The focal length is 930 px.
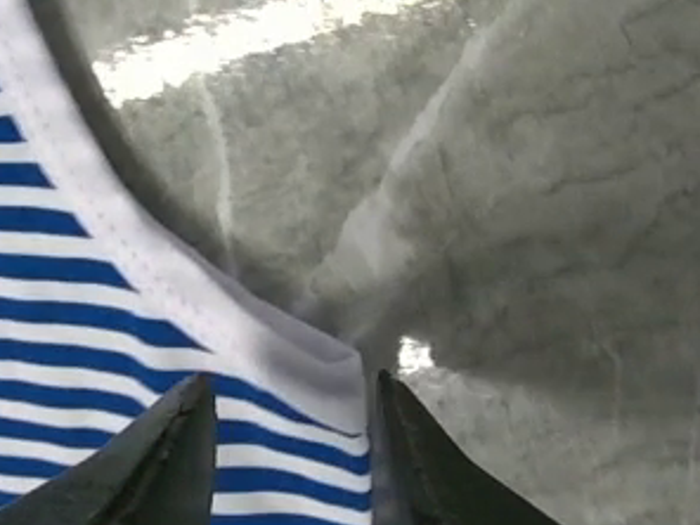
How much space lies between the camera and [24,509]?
91mm

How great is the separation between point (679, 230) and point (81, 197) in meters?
0.102

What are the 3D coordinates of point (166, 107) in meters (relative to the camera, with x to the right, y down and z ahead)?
(-0.032, -0.027, 0.161)

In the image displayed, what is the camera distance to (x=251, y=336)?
0.164 metres

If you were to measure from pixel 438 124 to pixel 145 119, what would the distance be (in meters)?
0.053

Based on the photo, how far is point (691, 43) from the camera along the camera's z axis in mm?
129

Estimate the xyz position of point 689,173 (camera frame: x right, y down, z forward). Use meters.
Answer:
(0.049, -0.013, 0.135)

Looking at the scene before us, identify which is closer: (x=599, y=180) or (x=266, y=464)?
(x=599, y=180)

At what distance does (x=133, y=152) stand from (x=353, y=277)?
0.150ft

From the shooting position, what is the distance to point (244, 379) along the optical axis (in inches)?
6.62

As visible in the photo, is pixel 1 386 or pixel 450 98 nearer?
pixel 450 98

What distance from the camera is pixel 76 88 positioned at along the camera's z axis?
16.6 cm

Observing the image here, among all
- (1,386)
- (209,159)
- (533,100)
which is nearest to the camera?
(533,100)

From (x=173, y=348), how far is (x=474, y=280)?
5.9 cm

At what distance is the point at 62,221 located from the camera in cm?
17.2

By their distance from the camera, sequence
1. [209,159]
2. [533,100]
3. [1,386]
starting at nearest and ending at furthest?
[533,100] → [209,159] → [1,386]

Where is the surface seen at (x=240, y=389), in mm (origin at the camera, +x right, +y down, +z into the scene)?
(-20, 23, 169)

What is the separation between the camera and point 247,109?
0.156m

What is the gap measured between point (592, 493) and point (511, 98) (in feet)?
0.224

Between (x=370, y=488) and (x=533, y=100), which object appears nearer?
(x=533, y=100)

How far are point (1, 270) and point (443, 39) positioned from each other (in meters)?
0.099

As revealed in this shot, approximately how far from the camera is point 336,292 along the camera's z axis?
0.162 m

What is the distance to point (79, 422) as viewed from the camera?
0.627 ft
